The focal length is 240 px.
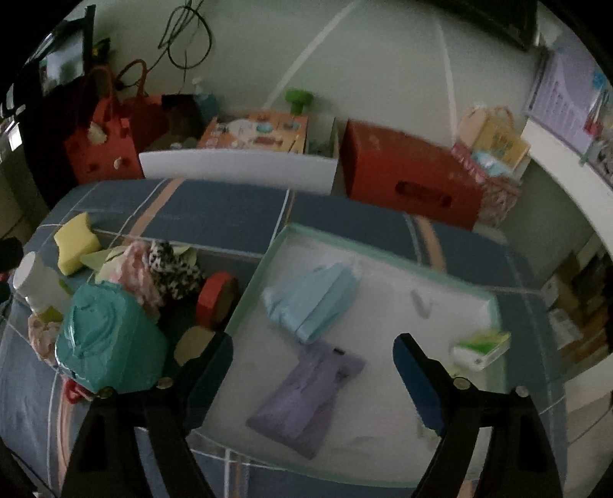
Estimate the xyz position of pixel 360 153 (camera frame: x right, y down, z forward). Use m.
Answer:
(0.100, -0.181, 0.410)

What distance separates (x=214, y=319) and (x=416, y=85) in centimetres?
69.0

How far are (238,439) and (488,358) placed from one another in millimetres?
237

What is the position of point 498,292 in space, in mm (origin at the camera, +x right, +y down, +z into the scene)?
(295, 59, 271)

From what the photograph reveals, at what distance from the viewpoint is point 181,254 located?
238 mm

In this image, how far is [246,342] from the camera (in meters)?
0.193

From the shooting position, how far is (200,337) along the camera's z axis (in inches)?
7.12

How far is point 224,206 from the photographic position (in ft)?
1.041

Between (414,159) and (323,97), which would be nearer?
(414,159)

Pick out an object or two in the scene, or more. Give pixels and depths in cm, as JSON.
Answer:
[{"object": "purple pouch", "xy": [306, 394], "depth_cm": 14.6}, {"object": "red tape roll", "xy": [216, 296], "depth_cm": 17.4}, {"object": "tissue pack", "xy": [480, 346], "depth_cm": 17.4}, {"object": "red box", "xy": [410, 179], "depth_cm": 42.7}, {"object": "mint-rimmed tray", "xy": [383, 257], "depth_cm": 25.8}]

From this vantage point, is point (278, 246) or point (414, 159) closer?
point (278, 246)

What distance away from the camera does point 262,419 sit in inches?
5.72

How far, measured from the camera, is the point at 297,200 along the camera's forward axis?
1.133 feet

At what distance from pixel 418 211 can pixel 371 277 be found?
276mm

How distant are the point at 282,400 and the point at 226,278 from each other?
0.356 ft

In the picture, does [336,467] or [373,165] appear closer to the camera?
[336,467]

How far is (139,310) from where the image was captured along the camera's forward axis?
130mm

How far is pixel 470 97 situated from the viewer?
44.9 cm
